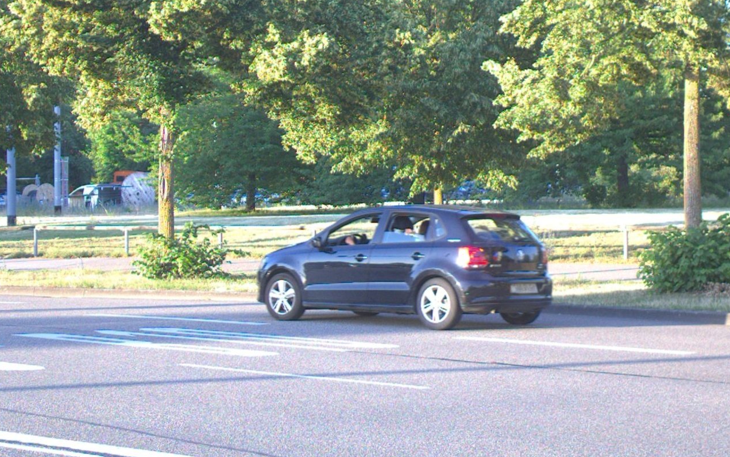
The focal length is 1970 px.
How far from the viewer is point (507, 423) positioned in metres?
13.1

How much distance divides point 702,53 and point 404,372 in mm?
10871

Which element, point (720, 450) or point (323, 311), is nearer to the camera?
point (720, 450)

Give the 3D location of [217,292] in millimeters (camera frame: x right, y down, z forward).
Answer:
(-2241, 969, 29939)

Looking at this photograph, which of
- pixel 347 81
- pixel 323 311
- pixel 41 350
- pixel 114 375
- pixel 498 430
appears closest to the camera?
pixel 498 430

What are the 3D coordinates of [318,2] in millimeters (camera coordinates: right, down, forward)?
(-759, -3646, 31899)

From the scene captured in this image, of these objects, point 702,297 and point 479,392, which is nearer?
point 479,392

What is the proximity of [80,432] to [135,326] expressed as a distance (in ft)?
34.4

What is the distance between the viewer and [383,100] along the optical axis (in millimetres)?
33419

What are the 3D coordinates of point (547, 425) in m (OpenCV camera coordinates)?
(1.21, 1.30, 13.14)

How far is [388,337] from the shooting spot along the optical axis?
21278 mm

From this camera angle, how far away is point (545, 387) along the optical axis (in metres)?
15.8

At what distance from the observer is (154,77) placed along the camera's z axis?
33.5 m

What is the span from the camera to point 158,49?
3328cm

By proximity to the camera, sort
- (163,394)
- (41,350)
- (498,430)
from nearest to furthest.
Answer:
1. (498,430)
2. (163,394)
3. (41,350)

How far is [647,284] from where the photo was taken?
30115mm

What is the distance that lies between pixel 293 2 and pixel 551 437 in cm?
2055

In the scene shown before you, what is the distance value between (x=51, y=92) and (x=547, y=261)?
2458 cm

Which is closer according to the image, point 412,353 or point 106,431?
point 106,431

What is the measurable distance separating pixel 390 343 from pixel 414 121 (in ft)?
62.0

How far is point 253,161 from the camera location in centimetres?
7818

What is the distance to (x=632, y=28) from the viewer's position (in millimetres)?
26833

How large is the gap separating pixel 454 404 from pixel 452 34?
2675 centimetres
